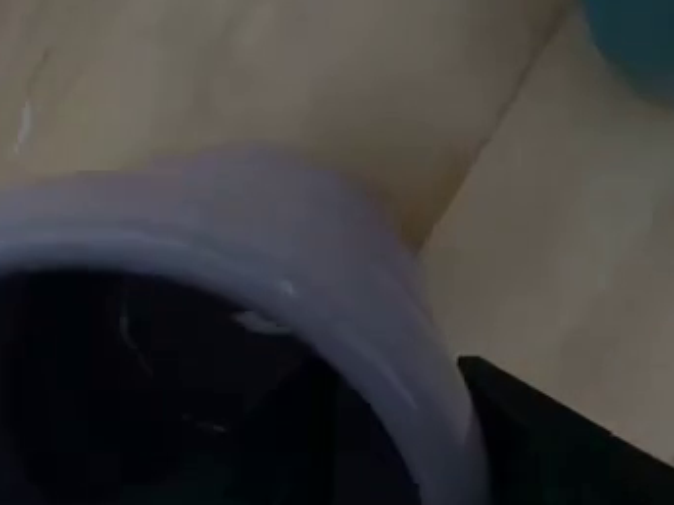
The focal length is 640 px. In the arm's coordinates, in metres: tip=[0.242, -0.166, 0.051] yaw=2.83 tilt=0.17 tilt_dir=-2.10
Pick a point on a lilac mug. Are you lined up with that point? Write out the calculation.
Lilac mug: pixel (104, 312)
Going straight down, the gripper lands at: (402, 389)
Gap right in the picture ~ -0.065 m
Gap up in the picture ~ 0.004 m
Picture right, in the arm's axes = (cos(yaw), sin(yaw)) = (cos(2.83), sin(2.83)) = (-0.952, 0.307)
Picture up, in the arm's axes = (-sin(yaw), cos(yaw)) = (-0.307, -0.952)
Move = gap right * picture right + gap up * picture up = -0.065 * (-0.952, 0.307) + 0.004 * (-0.307, -0.952) = (0.061, -0.024) m
Target = tip + move = (0.242, -0.166) + (0.061, -0.024) = (0.303, -0.190) m
Length of the move = sqrt(0.061**2 + (-0.024)**2) = 0.066 m
Lined up (within 0.02 m)? 0.066 >= 0.02, so no
